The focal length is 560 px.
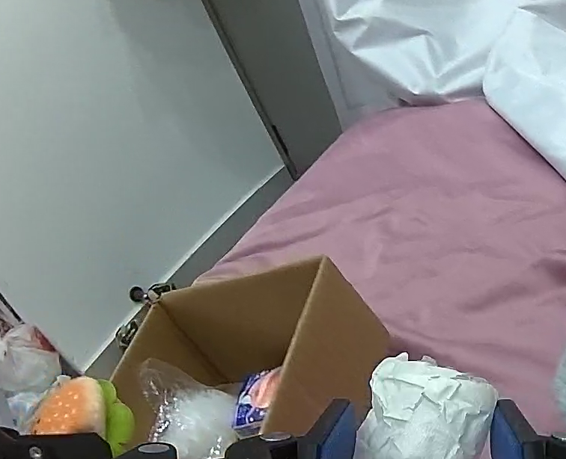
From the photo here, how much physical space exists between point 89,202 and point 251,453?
1.457 meters

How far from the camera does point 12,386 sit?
4.392 ft

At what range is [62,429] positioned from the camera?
0.217 m

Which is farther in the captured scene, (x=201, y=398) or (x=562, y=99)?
(x=562, y=99)

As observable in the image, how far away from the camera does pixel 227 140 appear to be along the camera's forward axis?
1715mm

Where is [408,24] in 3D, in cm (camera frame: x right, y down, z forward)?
(15.2, -27.0, 68.4)

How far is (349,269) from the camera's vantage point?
1.555 ft

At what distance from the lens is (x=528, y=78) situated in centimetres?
55.5

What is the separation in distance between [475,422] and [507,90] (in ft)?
1.670

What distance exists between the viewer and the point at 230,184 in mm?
1729

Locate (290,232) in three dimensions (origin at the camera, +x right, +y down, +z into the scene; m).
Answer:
(0.008, 0.003, 0.569)

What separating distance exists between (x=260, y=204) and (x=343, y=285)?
57.95 inches

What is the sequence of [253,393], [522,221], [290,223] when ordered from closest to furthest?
[253,393], [522,221], [290,223]

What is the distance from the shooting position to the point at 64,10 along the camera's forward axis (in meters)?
1.332

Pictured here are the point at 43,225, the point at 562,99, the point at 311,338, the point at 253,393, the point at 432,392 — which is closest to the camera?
the point at 432,392

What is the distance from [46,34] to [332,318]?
52.42 inches

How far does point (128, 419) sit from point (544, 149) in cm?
39.4

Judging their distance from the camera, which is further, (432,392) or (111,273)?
(111,273)

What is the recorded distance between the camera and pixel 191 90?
1.615 meters

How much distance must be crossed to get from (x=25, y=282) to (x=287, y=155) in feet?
3.005

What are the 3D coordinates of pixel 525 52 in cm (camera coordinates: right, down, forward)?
(27.1, -21.2, 58.5)

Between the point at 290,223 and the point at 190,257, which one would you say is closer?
the point at 290,223

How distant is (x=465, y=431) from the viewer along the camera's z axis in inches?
4.60
